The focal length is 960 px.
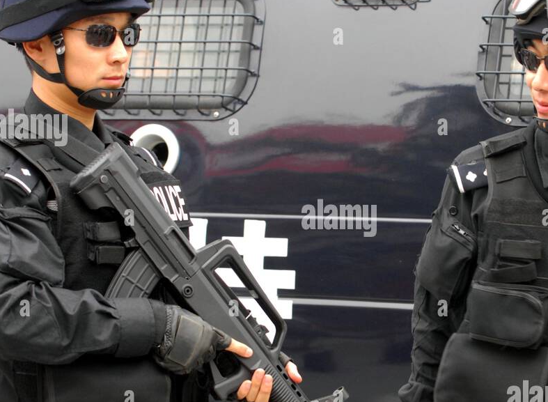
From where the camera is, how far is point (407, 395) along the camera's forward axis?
2.24 m

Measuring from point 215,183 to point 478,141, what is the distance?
77 cm

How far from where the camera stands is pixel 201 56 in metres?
2.92

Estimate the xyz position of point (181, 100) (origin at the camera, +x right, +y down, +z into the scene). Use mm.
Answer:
(-276, -299, 2930)

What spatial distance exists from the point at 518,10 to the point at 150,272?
3.27ft

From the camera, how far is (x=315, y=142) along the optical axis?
278cm

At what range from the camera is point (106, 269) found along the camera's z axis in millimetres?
2112

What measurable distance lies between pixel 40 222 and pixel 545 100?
1110mm

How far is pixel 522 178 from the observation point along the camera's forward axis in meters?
2.14

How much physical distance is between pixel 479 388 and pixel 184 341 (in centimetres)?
65

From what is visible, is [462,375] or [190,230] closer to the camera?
[462,375]

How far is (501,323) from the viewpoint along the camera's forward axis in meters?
2.04

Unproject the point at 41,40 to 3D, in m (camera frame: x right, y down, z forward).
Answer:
(-0.50, -0.35, 2.15)

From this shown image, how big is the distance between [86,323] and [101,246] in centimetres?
21

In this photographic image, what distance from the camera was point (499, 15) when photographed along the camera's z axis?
2.65m

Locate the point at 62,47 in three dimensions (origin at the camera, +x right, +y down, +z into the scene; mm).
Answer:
(-452, -327, 2118)

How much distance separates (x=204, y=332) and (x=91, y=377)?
244mm

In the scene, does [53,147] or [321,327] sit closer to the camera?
[53,147]

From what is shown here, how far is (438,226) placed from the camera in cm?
221

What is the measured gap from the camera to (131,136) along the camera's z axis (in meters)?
2.95

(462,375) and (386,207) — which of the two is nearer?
(462,375)
